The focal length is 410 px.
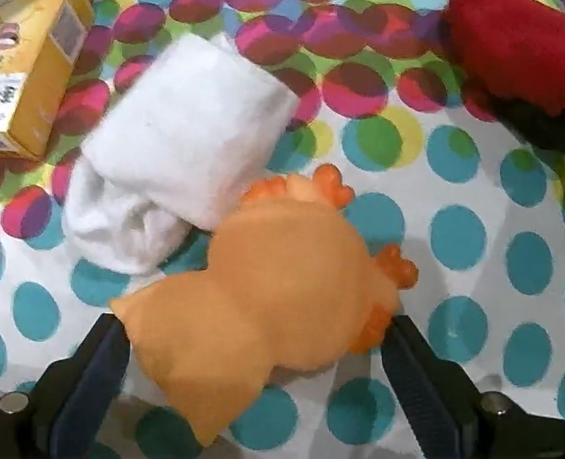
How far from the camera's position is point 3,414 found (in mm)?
64

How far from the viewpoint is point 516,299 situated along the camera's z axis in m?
0.138

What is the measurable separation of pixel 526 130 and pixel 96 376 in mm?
178

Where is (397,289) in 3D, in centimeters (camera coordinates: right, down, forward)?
(3.3, 1.8, 11.5)

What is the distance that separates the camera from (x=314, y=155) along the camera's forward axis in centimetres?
15.4

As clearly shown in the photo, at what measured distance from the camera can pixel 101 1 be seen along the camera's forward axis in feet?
0.583

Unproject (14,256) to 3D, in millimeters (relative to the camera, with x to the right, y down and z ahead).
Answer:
(-109, 13, 143)

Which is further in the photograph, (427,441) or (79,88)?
(79,88)

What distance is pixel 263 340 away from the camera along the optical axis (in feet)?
0.327

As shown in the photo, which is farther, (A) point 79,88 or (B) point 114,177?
(A) point 79,88

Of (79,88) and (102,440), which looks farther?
(79,88)

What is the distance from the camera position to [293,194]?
116 millimetres

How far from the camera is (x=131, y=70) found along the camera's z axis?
0.539 feet

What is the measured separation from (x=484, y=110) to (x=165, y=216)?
0.449 ft

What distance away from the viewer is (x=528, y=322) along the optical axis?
0.446 ft

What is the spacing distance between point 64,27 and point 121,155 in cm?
10.0

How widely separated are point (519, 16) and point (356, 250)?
11.0 centimetres

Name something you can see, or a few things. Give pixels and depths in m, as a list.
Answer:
- red sock (523,52): 0.120 m
- dotted tablecloth (496,334): 0.136 m
- orange squeaky toy (275,287): 0.100 m
- rolled white sock (187,139): 0.107 m
- yellow carton (20,72): 0.134 m
